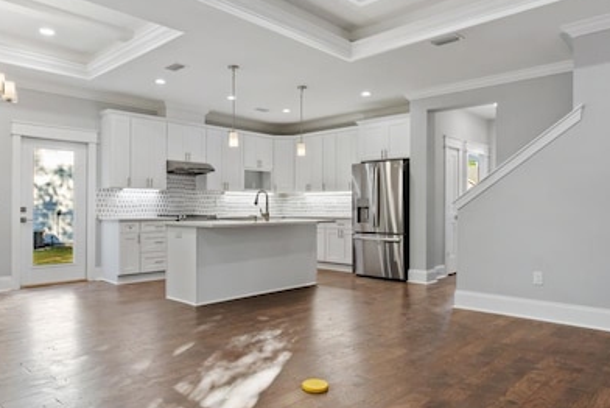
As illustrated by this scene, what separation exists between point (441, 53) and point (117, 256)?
16.9 ft

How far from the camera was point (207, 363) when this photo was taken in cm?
315

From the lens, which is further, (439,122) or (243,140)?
(243,140)

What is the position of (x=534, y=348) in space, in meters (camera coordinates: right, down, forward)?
(1.84, 1.16, 3.69)

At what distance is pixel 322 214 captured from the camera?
8818 millimetres

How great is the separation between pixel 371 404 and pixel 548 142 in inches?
133

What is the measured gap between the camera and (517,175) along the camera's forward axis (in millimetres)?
4774

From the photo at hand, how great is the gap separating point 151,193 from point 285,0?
435 centimetres

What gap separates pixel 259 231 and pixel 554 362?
11.1ft

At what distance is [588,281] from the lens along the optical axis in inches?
171

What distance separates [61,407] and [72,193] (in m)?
4.79

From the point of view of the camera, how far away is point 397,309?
197 inches

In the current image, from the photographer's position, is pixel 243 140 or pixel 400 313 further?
pixel 243 140

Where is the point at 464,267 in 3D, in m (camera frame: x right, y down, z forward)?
(1.80, 0.71, 5.12)

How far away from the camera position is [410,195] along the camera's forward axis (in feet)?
22.6

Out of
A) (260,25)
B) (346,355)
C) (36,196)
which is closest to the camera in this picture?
(346,355)

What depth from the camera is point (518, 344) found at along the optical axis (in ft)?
12.4

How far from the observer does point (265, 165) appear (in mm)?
8816

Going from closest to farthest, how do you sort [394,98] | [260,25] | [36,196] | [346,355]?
[346,355] → [260,25] → [36,196] → [394,98]

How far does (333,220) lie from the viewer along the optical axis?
25.0ft

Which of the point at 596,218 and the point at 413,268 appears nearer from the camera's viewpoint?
the point at 596,218

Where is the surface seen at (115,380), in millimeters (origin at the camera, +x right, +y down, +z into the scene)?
(-1234, 1147, 2821)

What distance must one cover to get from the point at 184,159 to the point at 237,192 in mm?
1476
